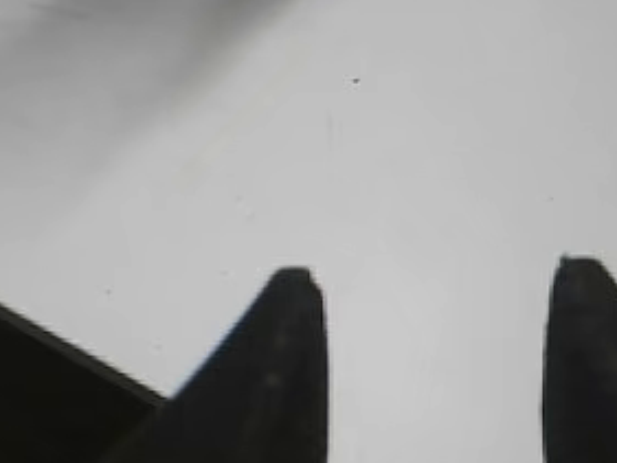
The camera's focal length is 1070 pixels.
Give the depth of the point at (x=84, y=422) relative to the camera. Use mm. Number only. 1134
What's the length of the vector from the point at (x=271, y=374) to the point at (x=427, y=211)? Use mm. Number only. 309
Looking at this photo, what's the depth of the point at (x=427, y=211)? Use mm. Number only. 399
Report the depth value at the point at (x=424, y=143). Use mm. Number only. 417
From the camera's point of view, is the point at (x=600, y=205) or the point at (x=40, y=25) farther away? point at (x=40, y=25)
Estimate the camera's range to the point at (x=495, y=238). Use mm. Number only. 390
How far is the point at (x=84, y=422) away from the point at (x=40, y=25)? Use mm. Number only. 723
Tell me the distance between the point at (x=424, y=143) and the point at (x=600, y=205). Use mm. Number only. 72
